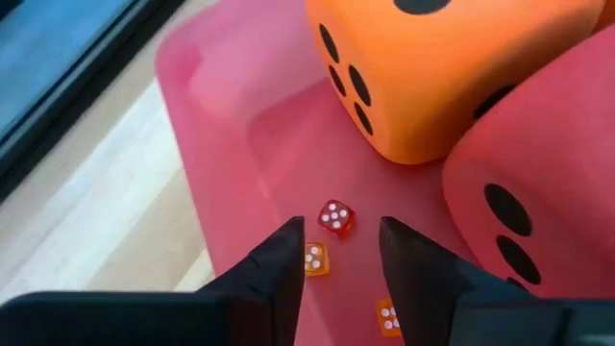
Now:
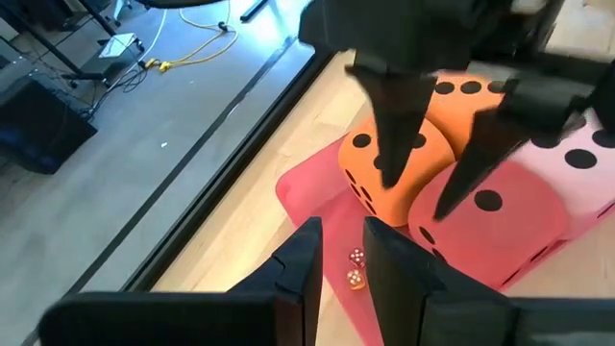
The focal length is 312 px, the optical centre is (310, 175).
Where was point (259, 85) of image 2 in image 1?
out of view
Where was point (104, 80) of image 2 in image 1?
out of view
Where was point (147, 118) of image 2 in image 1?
out of view
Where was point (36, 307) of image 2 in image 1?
out of view
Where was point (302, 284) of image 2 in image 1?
on the gripper
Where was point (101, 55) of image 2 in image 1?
out of view
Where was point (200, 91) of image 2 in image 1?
out of view
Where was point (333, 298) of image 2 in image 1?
hidden
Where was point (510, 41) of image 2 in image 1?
moved
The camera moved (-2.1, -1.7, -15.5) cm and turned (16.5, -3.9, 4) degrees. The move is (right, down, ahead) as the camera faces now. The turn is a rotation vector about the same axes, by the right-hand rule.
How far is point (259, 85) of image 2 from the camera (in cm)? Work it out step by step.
Match in image 1: out of view, so can't triangulate
Depth ≈ 194.7 cm
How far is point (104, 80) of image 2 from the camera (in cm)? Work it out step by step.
Match in image 1: out of view, so can't triangulate
Depth ≈ 245.0 cm
